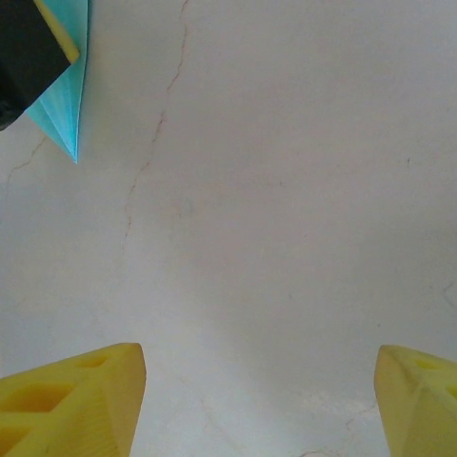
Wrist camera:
### How far sideways must you move the gripper to be aligned with the light-blue paper plane (millimetres)? Digits only. Count right as positive.
-132

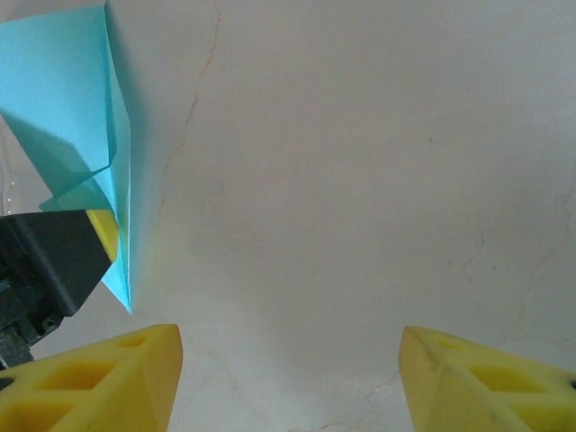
### How far sideways must you move the gripper to be aligned with the light-blue paper plane (millimetres)? Digits only. Positive means right.
-160

